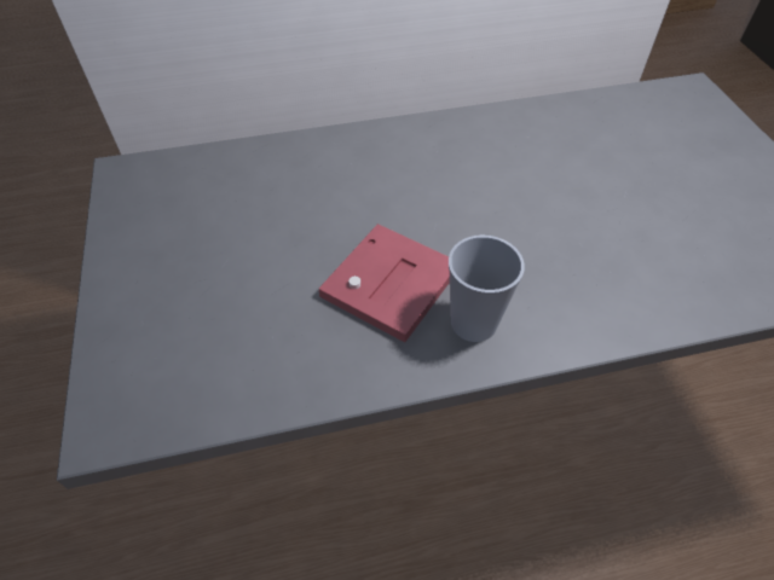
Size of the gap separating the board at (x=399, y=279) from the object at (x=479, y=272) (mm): 25
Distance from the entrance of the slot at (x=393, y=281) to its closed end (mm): 6
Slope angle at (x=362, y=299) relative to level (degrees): 0
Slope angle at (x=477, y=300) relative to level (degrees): 84
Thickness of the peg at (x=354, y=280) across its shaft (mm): 14
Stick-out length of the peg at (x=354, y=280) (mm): 8
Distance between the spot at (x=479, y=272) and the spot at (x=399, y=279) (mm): 106
